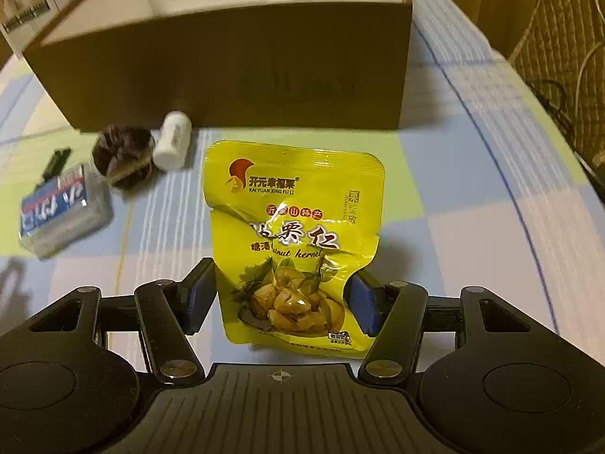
Question: distance the cardboard box at [287, 23] and the yellow snack packet at [295, 218]
(Unit: centimetres)
Answer: 13.5

Question: I'm wondering whether the yellow snack packet is less wide than 4 centimetres. Reply YES or NO.
Answer: NO.

Question: Distance from camera: which is greater, the cardboard box at [287, 23] or the yellow snack packet?
Answer: cardboard box

